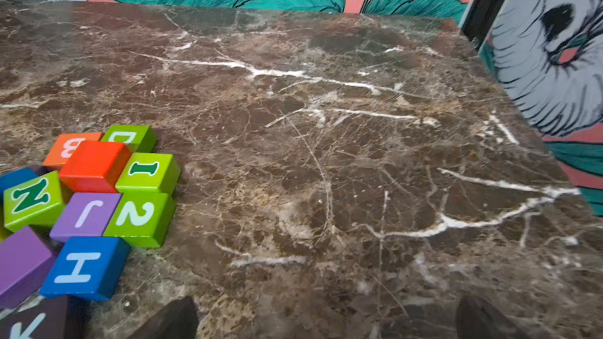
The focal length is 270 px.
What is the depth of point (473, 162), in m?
0.24
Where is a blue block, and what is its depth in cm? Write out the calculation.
Pixel: (84, 276)
Edge pixels: (83, 298), (87, 237)
Apparent size = √((87 − 83)² + (298 − 237)²) = 61 px
Real size ≈ 3.2 cm
Depth = focal length × real size ÷ apparent size = 270 × 3.2 ÷ 61 = 14.2 cm
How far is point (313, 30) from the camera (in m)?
0.36
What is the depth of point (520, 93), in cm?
36.8
